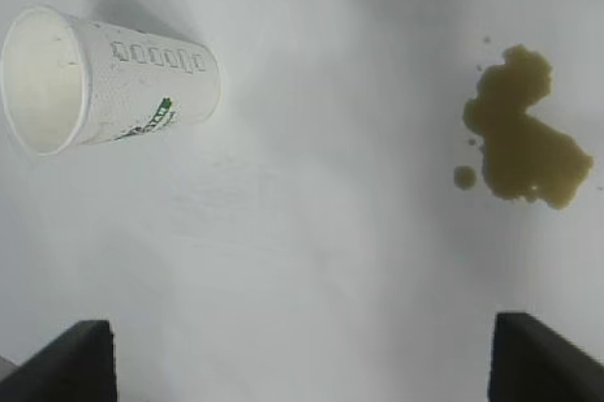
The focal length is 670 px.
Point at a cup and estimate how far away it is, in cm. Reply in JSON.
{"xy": [99, 104], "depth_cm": 31.6}
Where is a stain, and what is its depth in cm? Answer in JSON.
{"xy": [534, 163], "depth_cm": 30.5}
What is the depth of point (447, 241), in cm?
33.6
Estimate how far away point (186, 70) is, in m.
0.384
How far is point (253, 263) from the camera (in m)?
0.417
